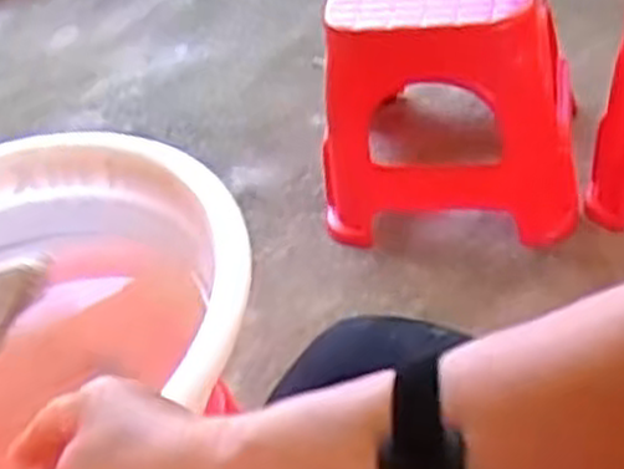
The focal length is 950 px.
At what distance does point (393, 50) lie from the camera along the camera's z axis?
1.128 meters

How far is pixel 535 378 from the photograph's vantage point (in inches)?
14.91

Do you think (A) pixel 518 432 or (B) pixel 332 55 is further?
(B) pixel 332 55

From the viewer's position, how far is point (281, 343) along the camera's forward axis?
1185mm

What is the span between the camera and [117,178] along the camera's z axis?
801 mm

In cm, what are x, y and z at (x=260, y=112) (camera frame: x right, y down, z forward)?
(-8.3, -19.9, 155.4)

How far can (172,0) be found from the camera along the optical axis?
1832mm

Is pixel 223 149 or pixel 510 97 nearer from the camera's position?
pixel 510 97

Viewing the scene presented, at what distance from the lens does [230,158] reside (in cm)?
149.7

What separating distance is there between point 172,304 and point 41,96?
0.965m

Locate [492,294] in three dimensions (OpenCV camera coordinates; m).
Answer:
(0.223, 0.073, 1.171)

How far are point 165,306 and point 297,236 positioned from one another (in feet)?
1.764

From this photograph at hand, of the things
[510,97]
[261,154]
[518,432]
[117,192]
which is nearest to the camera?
[518,432]

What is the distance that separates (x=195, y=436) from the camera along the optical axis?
0.432 metres

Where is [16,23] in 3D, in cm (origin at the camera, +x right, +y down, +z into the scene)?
(-55.1, -39.7, 181.2)

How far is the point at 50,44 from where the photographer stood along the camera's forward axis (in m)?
1.776

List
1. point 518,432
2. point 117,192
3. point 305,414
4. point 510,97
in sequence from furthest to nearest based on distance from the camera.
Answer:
point 510,97 > point 117,192 > point 305,414 > point 518,432

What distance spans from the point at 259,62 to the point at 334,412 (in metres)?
1.307

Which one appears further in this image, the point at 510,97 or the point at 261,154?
the point at 261,154

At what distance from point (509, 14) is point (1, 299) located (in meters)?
0.652

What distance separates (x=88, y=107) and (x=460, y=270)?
72.1 centimetres

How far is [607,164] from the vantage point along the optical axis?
1.200 m

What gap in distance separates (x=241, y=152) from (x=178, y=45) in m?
0.331
